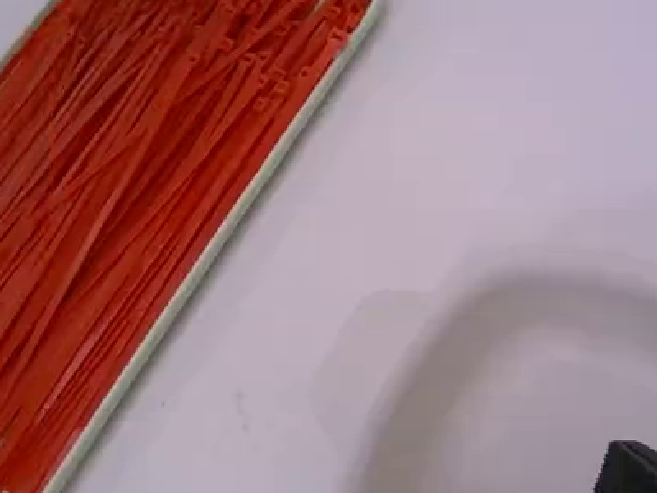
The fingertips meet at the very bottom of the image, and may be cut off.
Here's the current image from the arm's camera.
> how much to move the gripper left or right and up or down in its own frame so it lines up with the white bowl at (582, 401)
Right by 11 centimetres; down by 8 centimetres
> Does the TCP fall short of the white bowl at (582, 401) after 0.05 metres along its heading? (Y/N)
Y
